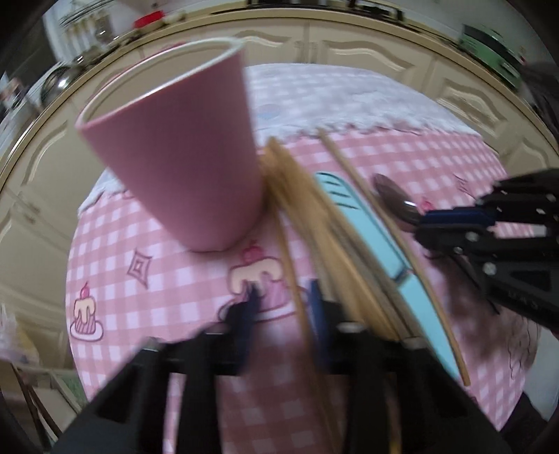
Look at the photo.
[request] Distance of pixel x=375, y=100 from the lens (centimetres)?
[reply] 21.4 centimetres
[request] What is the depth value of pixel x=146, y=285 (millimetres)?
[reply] 129 millimetres
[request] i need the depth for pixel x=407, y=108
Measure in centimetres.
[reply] 21.1 centimetres
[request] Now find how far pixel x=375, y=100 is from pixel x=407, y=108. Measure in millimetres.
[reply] 48 millimetres
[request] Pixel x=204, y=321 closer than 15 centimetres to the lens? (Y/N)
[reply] Y
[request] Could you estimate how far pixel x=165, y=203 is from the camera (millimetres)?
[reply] 90 millimetres
